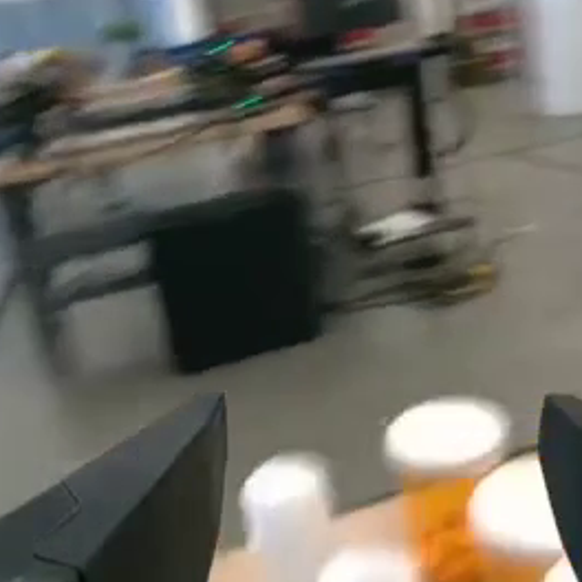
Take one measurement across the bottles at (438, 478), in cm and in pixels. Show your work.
Physical size ≈ 7.1 cm
Opposite edges: (422, 571), (452, 397)
Apparent size = sqrt((452 - 422)^2 + (571 - 397)^2) = 177 px
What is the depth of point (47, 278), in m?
2.86
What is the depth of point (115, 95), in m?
2.99
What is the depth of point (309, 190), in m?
2.89
